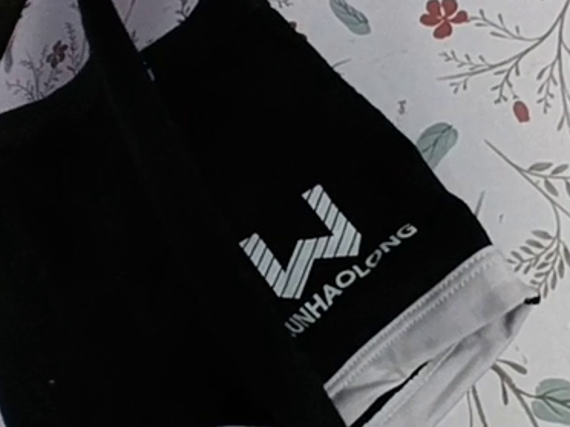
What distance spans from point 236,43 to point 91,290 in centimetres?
11.1

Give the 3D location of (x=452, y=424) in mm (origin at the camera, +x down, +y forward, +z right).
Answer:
(69, 153, 53)

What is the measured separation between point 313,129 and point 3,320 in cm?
15.6

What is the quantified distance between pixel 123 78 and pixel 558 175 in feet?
0.504

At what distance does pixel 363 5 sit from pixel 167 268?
4.93 inches

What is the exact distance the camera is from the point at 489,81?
174mm

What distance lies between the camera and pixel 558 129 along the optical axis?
0.535ft

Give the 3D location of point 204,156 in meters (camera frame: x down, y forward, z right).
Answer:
(-0.021, 0.192, -0.030)

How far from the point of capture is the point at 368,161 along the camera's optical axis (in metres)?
0.173

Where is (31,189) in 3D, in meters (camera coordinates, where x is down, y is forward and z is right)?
(-0.011, 0.212, -0.111)

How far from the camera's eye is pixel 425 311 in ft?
0.500

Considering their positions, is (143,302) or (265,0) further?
(265,0)

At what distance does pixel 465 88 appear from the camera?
0.176 metres

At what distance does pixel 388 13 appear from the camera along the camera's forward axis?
0.630ft

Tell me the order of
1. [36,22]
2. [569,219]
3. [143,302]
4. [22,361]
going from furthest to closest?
[36,22]
[22,361]
[143,302]
[569,219]

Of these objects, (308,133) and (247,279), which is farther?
(308,133)

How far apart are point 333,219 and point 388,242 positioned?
0.79 inches

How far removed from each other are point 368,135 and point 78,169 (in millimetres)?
118

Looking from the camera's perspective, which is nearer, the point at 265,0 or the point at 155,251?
the point at 155,251

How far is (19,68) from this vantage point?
0.249 metres

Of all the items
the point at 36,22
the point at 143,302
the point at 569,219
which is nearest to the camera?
the point at 569,219

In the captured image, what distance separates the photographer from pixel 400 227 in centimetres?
16.3

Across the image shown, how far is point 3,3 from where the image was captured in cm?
6.7
